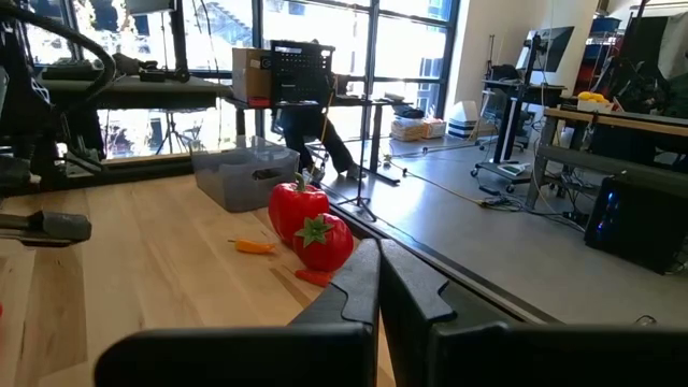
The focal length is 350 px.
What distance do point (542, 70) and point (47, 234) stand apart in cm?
351.5

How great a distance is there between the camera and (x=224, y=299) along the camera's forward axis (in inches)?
14.11

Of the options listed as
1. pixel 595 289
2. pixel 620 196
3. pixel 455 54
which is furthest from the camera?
pixel 455 54

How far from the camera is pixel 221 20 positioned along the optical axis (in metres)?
3.235

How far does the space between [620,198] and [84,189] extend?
2.757 m

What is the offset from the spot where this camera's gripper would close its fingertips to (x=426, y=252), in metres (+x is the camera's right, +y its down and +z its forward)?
(0.467, 0.346, 2.117)

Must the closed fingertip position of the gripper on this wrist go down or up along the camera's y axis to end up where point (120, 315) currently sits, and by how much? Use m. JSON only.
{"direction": "down", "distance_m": 0.095}

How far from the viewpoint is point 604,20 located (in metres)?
3.524

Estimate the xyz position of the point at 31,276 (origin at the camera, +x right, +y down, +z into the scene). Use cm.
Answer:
(-34.5, 8.8, 37.1)

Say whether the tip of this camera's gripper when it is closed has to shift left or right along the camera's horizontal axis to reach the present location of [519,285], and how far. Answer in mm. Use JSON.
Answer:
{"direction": "right", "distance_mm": 916}

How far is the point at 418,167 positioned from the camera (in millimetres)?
4001

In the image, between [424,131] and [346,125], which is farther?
[424,131]

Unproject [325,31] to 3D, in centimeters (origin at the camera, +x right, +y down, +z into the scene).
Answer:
(-30.1, -187.1, 397.2)

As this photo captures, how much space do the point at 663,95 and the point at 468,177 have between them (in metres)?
1.670

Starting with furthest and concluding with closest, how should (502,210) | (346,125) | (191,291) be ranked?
(346,125)
(502,210)
(191,291)

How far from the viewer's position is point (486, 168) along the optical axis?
366.3cm

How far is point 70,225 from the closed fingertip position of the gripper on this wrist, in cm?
28.5

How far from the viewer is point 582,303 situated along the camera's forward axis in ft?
5.847

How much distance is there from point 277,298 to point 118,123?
2.164 meters

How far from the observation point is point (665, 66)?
2410 millimetres

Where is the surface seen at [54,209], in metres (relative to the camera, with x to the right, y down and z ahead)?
(-0.457, 0.022, 0.529)

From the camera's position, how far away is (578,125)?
109.77 inches

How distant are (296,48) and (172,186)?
5.925 feet

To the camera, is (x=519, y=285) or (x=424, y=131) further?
(x=424, y=131)

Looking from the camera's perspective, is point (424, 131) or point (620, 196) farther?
point (424, 131)

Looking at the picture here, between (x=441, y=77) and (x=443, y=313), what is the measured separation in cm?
565.2

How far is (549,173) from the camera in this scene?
10.476 feet
